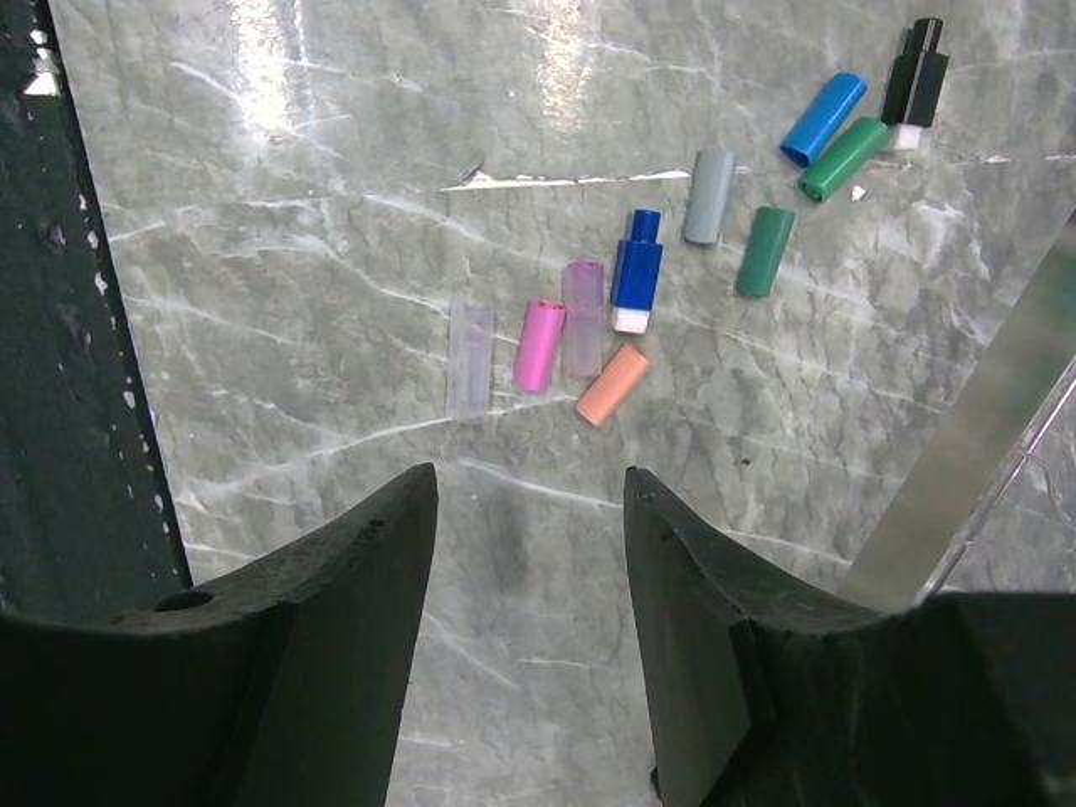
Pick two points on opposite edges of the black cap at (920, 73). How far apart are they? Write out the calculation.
Actual size ≈ 1.6 cm
Edges: (892, 66), (941, 78)
Size in the image = √((941 - 892)² + (78 - 66)²) = 50 px
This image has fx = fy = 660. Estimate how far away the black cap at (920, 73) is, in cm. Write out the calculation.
Distance = focal length · actual size / size in the image = 660 · 1.6 / 50 = 21.1 cm
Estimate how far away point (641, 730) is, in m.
0.30
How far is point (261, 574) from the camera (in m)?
0.09
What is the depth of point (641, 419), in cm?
25.2
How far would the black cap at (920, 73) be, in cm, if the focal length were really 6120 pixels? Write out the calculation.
Distance = focal length · actual size / size in the image = 6120 · 1.6 / 50 = 195.8 cm
